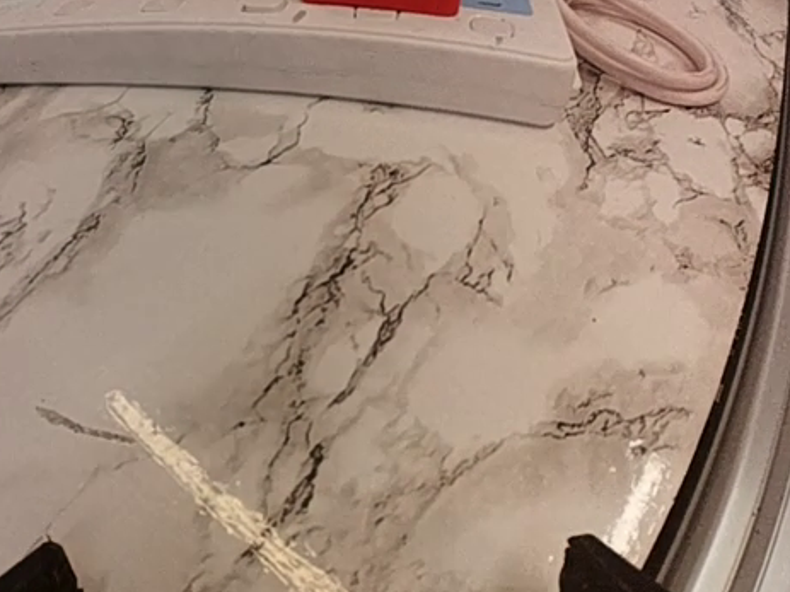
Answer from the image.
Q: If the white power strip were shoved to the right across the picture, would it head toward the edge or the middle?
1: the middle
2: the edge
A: 1
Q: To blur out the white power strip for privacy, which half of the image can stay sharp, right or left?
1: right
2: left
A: 1
